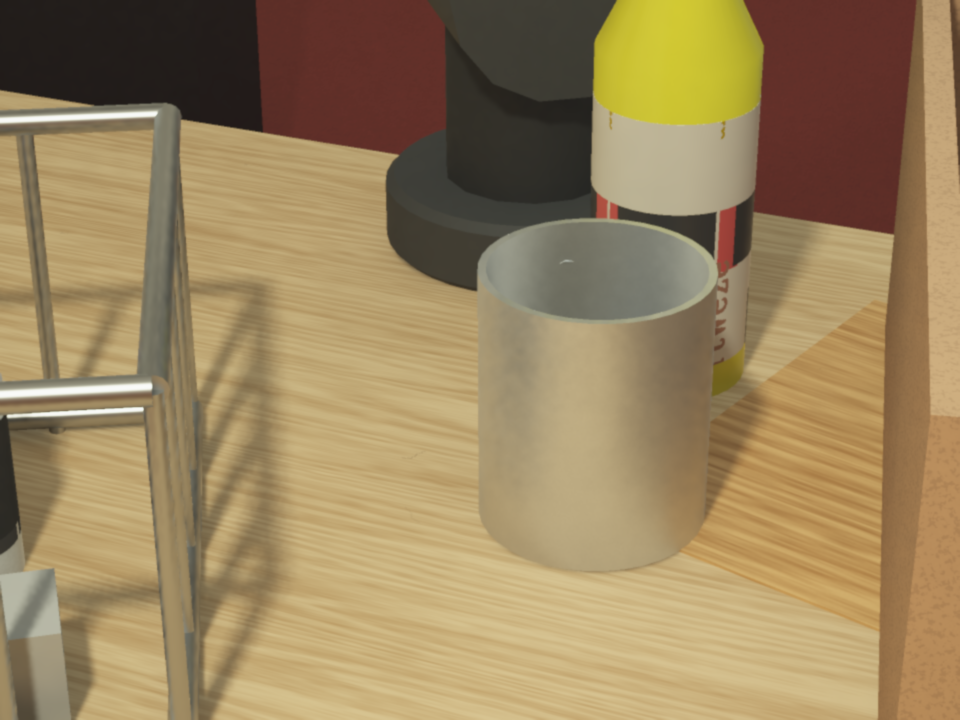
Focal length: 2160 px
From the viewpoint of this photo, the mug at pixel (594, 391) is 29.4in away.
The camera sees the spot at pixel (354, 626) at a depth of 29.7in.
Taking the spot at pixel (177, 168) as the reference, the spot at pixel (473, 209) is farther away by 8.3in.
